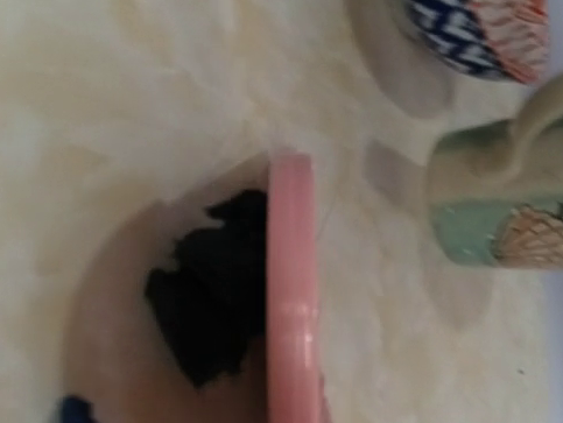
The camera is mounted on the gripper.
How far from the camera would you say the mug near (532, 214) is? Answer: 260 mm
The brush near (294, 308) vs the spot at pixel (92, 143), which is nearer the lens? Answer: the brush near (294, 308)
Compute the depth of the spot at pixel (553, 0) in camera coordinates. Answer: 417 mm
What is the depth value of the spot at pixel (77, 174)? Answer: 162 mm
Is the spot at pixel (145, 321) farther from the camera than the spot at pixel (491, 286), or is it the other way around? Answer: the spot at pixel (491, 286)
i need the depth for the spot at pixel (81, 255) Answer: 161 mm
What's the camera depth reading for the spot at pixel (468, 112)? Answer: 347 mm
